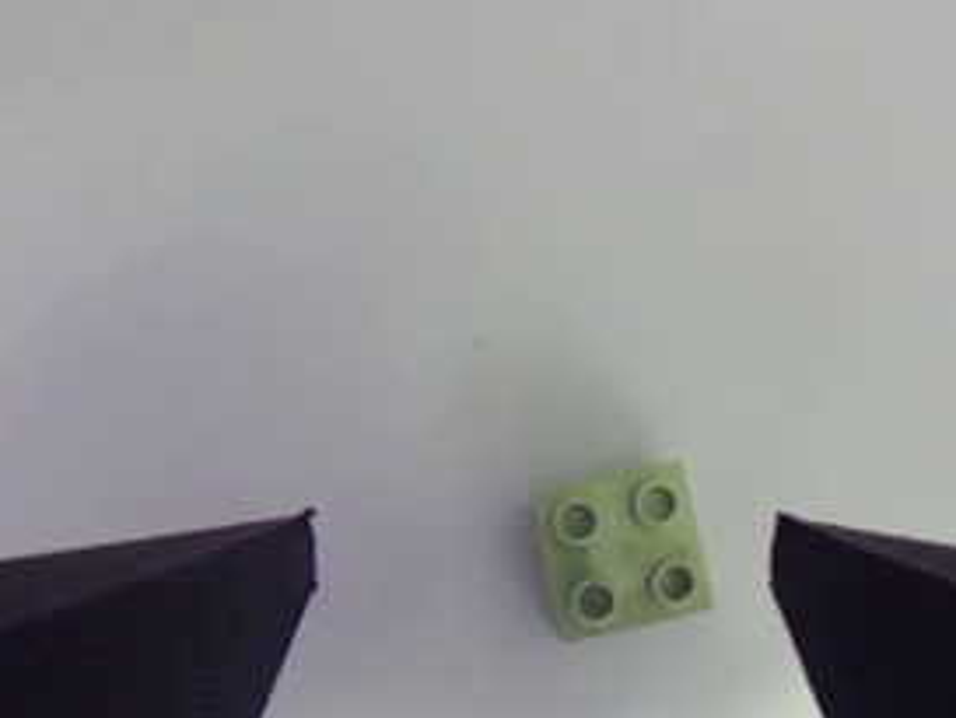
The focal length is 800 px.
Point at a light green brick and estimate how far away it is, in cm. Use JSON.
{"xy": [632, 555], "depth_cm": 15.5}
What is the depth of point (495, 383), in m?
0.18
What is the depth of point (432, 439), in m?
0.18
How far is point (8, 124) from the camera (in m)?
0.21
